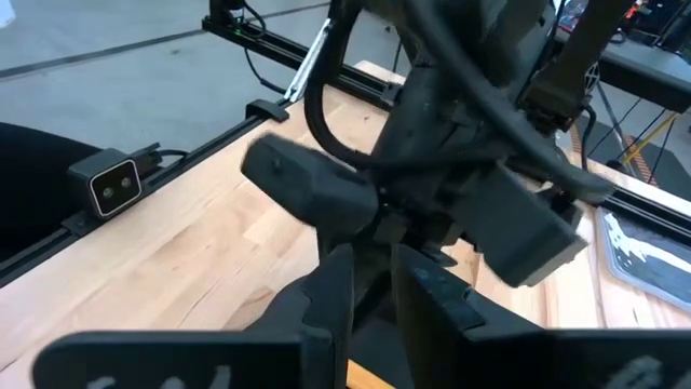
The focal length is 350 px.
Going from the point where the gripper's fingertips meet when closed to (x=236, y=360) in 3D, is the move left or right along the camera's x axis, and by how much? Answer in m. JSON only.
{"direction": "left", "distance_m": 0.021}

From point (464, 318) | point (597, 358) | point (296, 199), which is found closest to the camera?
point (597, 358)

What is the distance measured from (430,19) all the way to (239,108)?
6.650 feet

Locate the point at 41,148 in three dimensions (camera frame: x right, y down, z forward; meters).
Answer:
(-0.366, -0.059, 0.422)

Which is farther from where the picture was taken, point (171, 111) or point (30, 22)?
point (30, 22)

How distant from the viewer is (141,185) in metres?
0.344

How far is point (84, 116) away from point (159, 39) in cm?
101.3

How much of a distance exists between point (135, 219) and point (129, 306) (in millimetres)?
90

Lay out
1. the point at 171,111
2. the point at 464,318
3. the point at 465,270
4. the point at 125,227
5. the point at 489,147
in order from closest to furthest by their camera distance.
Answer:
the point at 464,318 → the point at 489,147 → the point at 125,227 → the point at 465,270 → the point at 171,111

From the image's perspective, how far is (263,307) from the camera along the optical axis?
29.3 cm

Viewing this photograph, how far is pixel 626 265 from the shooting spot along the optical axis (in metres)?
0.447

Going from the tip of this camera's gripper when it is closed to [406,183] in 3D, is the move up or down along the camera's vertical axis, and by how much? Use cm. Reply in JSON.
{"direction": "up", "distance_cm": 2.5}

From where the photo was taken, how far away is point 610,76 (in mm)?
835

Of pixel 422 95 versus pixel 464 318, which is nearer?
pixel 464 318

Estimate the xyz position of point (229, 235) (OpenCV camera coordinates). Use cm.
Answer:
(-11.0, 3.7, 33.9)

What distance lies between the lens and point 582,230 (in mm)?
495

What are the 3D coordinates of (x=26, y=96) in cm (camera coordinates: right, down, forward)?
(-148.1, -46.8, 162.8)

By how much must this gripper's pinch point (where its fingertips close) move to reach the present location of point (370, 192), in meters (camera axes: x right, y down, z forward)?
(0.000, -0.020, 0.030)

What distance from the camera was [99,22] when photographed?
2.362 metres

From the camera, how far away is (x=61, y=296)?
259mm

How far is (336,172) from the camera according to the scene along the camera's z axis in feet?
0.420

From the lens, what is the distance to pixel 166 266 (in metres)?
0.299

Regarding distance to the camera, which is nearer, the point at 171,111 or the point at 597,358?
the point at 597,358

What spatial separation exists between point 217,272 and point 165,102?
1865 millimetres

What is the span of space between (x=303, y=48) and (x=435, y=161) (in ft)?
1.916

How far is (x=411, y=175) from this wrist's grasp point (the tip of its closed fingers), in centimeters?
6.4

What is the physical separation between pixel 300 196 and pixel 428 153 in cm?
7.0
